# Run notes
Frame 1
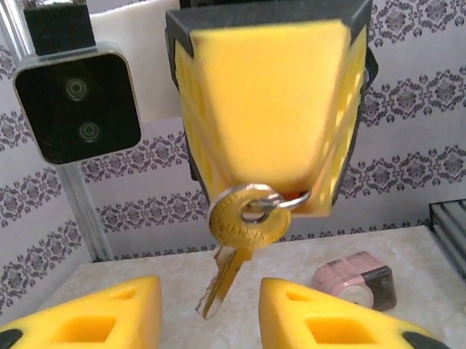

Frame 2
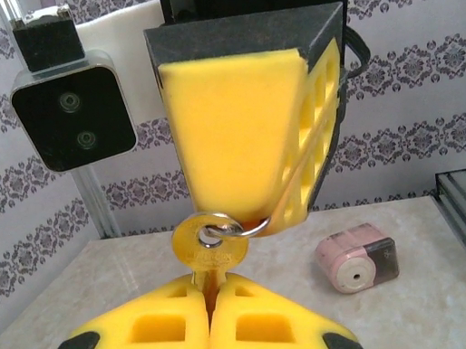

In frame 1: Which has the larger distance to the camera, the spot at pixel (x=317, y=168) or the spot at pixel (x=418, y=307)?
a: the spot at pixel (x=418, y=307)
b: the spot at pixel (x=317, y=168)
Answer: a
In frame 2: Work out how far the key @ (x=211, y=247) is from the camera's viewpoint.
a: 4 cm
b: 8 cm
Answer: b
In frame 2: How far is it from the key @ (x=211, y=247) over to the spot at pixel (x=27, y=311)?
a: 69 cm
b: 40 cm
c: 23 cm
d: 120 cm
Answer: a
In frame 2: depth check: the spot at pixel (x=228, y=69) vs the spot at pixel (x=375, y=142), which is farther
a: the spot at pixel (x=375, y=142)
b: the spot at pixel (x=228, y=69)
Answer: a
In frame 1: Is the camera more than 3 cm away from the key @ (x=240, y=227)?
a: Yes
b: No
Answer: a
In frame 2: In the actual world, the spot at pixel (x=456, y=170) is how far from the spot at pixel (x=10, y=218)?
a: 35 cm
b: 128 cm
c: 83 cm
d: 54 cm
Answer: c
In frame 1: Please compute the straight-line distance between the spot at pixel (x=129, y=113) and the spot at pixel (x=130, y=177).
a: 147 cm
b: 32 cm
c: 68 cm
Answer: c
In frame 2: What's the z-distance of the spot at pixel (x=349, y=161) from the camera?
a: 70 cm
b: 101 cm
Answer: a
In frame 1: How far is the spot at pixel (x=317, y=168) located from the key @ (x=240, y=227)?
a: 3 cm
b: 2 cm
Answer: b
